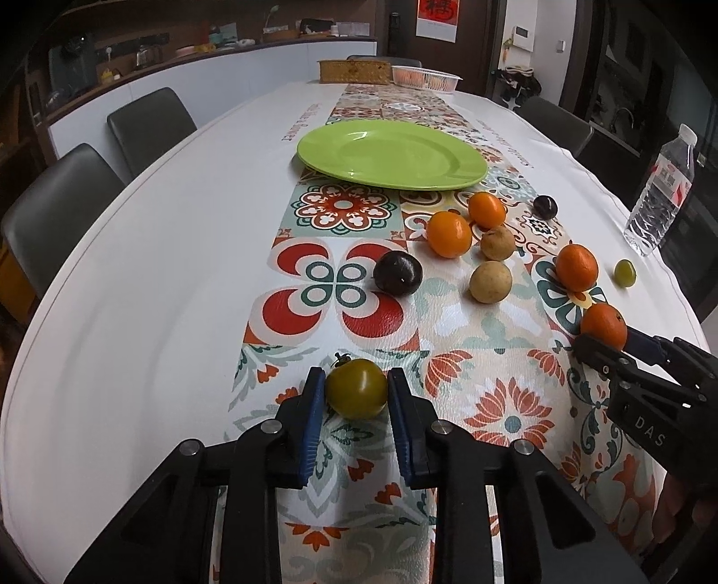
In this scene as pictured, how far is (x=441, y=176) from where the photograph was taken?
0.257 metres

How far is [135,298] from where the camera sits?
165 mm

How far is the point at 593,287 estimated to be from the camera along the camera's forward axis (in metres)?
0.182

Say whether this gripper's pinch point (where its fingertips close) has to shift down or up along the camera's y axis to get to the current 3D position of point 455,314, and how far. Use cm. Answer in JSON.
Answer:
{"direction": "up", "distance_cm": 2.9}

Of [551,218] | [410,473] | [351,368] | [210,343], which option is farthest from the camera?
[551,218]

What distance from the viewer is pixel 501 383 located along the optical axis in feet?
0.441

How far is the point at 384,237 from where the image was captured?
8.01 inches

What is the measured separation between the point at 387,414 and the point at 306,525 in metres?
0.067

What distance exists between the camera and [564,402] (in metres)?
0.125

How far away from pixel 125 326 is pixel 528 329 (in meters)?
0.283

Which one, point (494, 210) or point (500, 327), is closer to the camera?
point (500, 327)

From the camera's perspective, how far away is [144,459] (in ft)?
0.327

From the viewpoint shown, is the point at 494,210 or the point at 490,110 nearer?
the point at 494,210

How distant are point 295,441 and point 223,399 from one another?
0.076 m

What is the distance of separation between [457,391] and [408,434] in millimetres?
69

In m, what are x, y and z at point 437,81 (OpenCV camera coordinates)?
(0.288, -0.795, 0.708)

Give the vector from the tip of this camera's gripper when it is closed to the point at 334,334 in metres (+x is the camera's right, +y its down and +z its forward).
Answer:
(-0.012, -0.018, 0.022)

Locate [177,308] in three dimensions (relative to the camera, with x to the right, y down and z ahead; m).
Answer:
(-0.122, 0.002, 0.160)

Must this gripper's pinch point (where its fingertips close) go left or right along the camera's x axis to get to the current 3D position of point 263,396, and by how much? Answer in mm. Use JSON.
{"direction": "left", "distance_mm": 47}

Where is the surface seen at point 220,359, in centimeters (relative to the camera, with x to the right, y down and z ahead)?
(-7.6, 3.0, 14.1)

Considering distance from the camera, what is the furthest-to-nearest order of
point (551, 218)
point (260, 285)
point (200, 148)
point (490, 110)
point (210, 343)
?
1. point (490, 110)
2. point (200, 148)
3. point (551, 218)
4. point (260, 285)
5. point (210, 343)

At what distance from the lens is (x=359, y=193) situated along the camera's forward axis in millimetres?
243

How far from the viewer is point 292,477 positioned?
0.061 meters

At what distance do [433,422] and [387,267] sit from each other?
0.099 meters

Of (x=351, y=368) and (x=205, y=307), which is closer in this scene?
(x=351, y=368)

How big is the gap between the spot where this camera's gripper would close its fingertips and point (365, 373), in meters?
0.021

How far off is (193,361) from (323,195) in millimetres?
181
